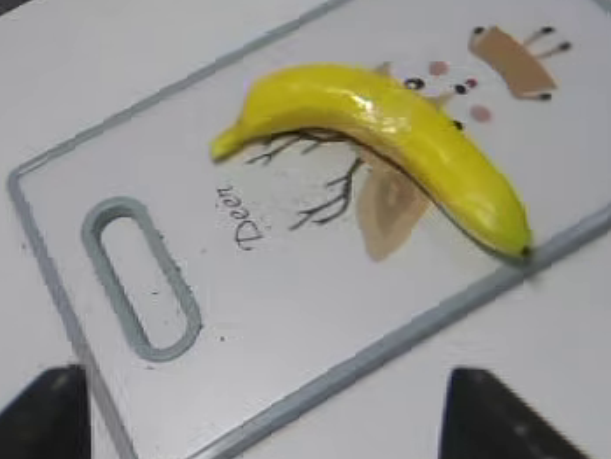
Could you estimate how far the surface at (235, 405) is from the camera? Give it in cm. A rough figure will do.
about 42 centimetres
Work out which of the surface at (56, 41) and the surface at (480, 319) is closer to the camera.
the surface at (480, 319)
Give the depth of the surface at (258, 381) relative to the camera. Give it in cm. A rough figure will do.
about 43 centimetres
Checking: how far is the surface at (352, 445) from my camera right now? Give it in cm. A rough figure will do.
about 41 centimetres
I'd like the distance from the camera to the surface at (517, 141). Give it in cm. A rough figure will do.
about 48 centimetres
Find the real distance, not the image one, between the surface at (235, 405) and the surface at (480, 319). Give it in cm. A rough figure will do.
about 13 centimetres
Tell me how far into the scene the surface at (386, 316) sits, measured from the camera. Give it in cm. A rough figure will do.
about 44 centimetres
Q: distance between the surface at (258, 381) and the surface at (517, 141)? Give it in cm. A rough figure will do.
about 19 centimetres
